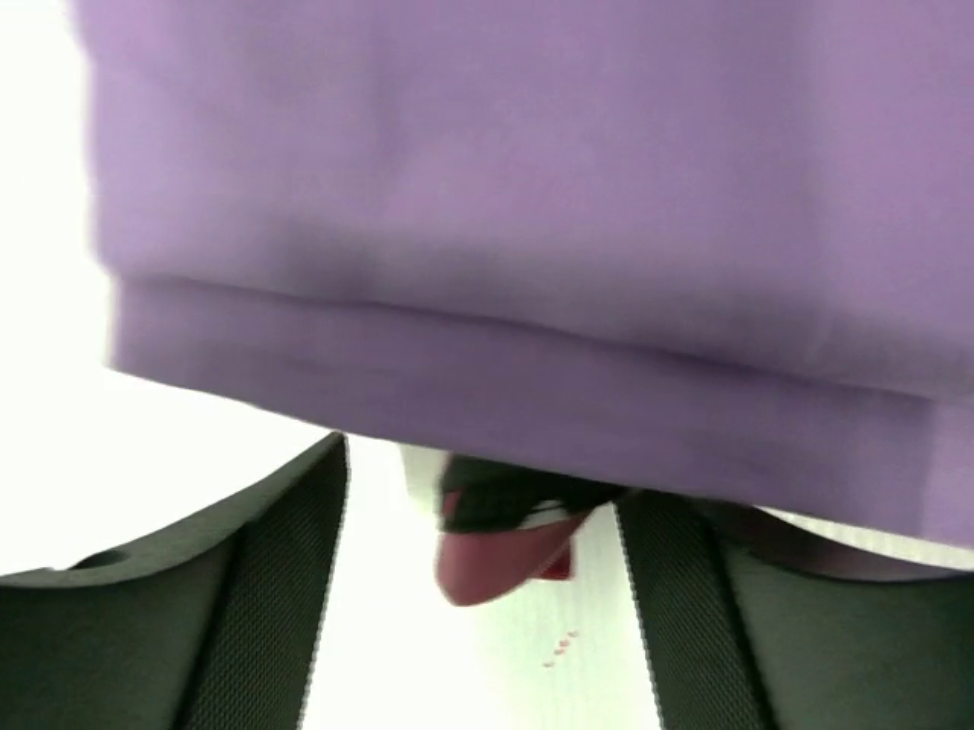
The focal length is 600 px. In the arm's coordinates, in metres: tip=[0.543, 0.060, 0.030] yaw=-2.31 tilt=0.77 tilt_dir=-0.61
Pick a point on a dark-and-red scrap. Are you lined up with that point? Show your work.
Dark-and-red scrap: at (502, 555)
Where the gripper would land if lowered straight down: (476, 449)
Offset right in the image ≈ 0.008 m
Offset up in the image ≈ -0.017 m
Image right, in the arm's axes = (cos(yaw), sin(yaw)) = (cos(-2.31), sin(-2.31)) = (-0.674, -0.739)
Image up, in the arm's axes = (-sin(yaw), cos(yaw)) = (0.739, -0.674)
Move = offset right · image right + offset up · image up = 0.008 · (-0.674, -0.739) + (-0.017) · (0.739, -0.674) = (-0.018, 0.006) m
New position = tip + move = (0.543, 0.060) + (-0.018, 0.006) = (0.525, 0.066) m
Length of the move = √((-0.018)² + 0.006²) = 0.019 m
Lined up (within 0.02 m)? 0.019 < 0.02, so yes
